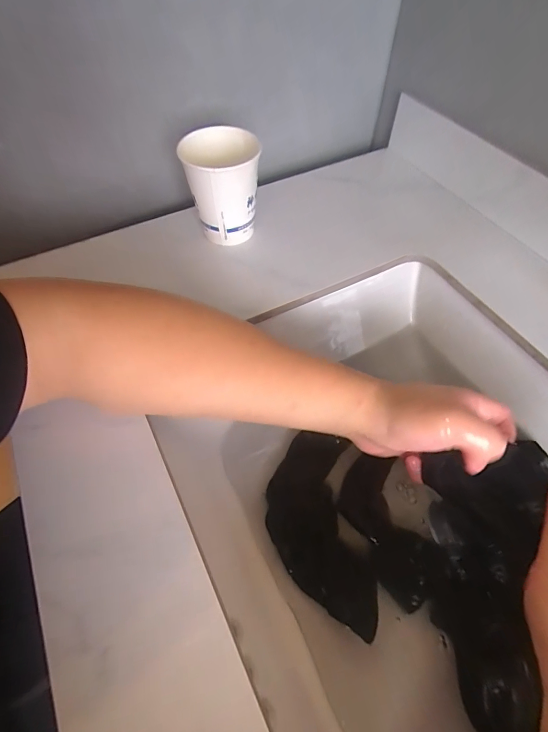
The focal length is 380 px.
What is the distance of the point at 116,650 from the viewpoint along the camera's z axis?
20.2cm

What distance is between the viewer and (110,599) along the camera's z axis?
8.57 inches

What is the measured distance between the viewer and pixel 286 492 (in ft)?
1.105

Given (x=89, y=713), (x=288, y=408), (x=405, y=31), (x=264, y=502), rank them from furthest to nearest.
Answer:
(x=405, y=31), (x=264, y=502), (x=288, y=408), (x=89, y=713)

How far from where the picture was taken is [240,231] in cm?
37.5

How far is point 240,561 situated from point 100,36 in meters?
0.375

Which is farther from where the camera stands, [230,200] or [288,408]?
[230,200]

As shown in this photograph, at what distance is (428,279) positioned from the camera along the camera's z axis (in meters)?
0.394

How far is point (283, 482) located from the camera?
342mm

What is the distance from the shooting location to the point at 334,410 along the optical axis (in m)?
0.272

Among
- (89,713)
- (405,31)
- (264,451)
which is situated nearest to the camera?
(89,713)

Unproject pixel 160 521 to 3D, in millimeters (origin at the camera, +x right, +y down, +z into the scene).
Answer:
(-73, 99, 243)

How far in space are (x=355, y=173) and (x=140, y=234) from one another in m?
0.261

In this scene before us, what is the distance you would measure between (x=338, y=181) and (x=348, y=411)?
31.0 cm

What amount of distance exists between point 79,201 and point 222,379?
0.315 m

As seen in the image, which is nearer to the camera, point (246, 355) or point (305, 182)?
point (246, 355)

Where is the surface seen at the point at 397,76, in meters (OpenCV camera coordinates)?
(0.141, -0.332, 0.435)

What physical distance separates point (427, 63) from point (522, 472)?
422mm

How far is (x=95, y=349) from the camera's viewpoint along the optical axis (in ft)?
0.759

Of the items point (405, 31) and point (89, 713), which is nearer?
point (89, 713)

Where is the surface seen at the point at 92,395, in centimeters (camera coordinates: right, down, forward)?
(-11.9, 1.9, 24.8)

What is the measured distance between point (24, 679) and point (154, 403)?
0.384 metres

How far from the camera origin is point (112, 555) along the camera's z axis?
0.757 feet
